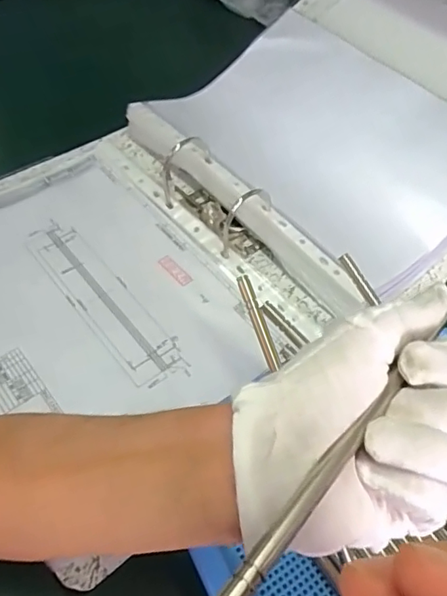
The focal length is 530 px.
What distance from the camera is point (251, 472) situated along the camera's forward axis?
0.18 m

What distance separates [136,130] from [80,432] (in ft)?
1.18

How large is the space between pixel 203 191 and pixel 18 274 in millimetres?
179

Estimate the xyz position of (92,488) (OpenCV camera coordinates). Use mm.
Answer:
(-56, 81, 230)

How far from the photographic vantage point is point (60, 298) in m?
0.41

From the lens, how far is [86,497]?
234mm

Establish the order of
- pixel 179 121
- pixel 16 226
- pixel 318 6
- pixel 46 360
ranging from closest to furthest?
1. pixel 46 360
2. pixel 16 226
3. pixel 179 121
4. pixel 318 6

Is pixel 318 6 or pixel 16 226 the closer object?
pixel 16 226

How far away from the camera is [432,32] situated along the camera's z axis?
0.54 metres

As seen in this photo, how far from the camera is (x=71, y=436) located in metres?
0.25

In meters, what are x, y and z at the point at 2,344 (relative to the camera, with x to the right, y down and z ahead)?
(-0.159, 0.033, 0.386)

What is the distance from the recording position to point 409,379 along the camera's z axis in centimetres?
20.1

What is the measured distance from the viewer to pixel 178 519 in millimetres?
207

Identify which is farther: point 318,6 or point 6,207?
point 318,6

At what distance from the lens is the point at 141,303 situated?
0.42 metres

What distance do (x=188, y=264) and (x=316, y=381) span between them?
26.9cm

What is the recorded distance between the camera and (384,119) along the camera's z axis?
46.9cm

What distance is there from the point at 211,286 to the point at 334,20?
0.36 m

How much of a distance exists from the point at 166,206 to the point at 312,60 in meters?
0.21

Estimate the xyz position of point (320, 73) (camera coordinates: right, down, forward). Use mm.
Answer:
(94, -218, 497)

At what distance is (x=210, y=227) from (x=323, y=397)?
30.2cm

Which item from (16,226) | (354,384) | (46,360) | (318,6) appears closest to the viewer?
(354,384)

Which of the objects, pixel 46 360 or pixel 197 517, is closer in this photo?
pixel 197 517
